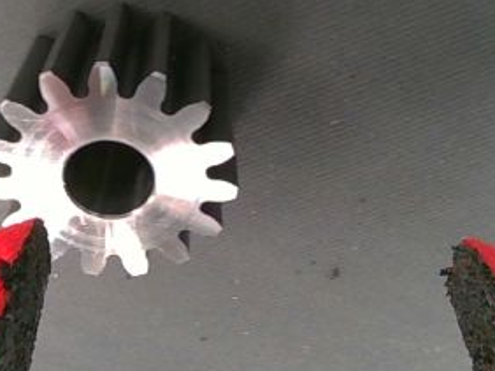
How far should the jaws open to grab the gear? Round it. 4 centimetres
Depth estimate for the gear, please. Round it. 11 centimetres
